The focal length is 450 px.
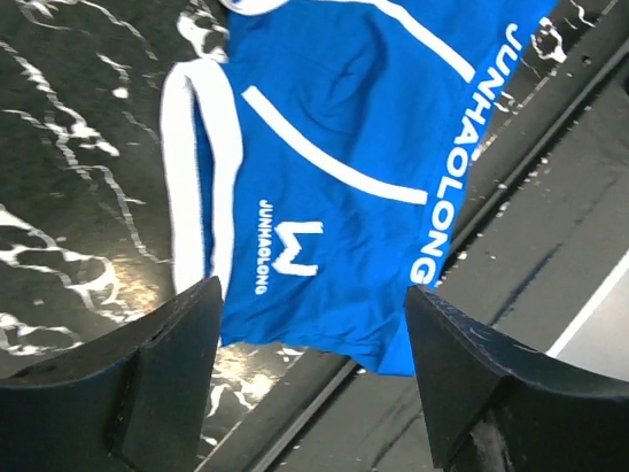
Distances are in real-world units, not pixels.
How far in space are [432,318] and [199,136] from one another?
0.199 m

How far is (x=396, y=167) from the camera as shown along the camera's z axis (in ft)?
0.992

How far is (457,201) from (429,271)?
54 mm

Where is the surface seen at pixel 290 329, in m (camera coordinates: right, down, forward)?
(-0.015, 0.060, 0.290)

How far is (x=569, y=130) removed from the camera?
345mm

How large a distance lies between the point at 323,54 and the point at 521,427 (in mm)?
258

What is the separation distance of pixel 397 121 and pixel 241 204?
4.60 inches

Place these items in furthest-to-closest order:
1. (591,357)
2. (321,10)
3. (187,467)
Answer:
(591,357) > (321,10) > (187,467)

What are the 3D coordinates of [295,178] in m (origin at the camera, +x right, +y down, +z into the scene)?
(-0.012, -0.037, 0.287)

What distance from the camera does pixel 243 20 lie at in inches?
10.50

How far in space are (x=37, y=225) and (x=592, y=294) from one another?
1.344 feet

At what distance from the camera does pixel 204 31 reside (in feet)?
0.876

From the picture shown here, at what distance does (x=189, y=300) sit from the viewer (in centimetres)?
11.9

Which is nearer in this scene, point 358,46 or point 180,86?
point 180,86

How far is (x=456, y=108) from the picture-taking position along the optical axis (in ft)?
1.023

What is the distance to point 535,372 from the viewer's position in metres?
0.073

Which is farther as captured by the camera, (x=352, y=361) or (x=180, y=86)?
(x=352, y=361)

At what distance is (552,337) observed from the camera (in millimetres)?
361

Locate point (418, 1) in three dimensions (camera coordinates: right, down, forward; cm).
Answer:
(6.9, -15.5, 29.2)

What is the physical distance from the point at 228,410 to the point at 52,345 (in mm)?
117

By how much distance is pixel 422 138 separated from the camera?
305 millimetres

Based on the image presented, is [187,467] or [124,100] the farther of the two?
[124,100]

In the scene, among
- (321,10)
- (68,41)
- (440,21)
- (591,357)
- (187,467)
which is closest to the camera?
(187,467)
